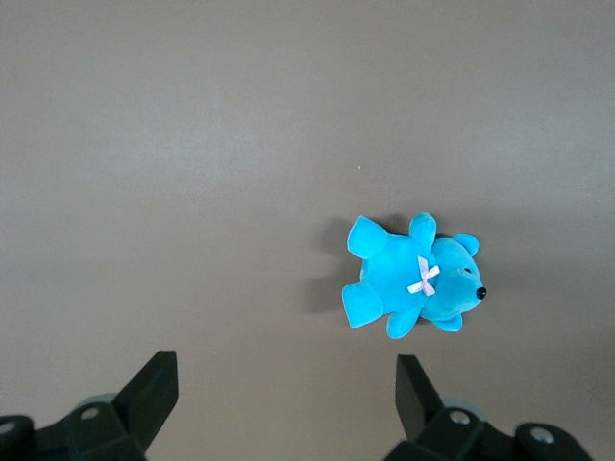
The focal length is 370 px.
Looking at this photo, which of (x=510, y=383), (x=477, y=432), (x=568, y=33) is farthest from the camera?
(x=510, y=383)

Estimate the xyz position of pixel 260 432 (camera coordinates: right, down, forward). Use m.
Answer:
(-0.080, 0.321, 0.604)

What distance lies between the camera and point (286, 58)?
0.51 metres

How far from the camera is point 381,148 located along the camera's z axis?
52.0 cm

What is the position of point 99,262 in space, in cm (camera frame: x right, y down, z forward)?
(-32.0, 4.1, 56.3)

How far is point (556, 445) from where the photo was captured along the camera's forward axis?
91 millimetres

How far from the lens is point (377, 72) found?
1.652ft

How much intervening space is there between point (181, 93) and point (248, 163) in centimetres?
13.4

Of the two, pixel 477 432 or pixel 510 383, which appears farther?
pixel 510 383

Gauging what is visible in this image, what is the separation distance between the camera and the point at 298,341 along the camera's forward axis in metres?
0.57

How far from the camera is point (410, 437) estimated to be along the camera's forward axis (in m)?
0.11

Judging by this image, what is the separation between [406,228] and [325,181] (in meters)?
0.14

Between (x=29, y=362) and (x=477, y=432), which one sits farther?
(x=29, y=362)

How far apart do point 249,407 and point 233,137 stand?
421 mm

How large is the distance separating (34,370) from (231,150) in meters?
0.48

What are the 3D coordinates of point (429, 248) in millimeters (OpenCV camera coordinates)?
(161, 17, 505)

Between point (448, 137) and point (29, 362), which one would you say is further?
point (29, 362)

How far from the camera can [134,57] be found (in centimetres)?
51.2

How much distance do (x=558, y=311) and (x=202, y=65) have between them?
62.2cm

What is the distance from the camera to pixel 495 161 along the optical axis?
51.6 centimetres

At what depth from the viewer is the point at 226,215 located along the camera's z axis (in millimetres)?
545

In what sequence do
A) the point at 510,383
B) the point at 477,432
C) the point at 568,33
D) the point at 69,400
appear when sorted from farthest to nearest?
the point at 69,400 > the point at 510,383 > the point at 568,33 > the point at 477,432

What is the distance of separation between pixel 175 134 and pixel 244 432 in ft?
1.57
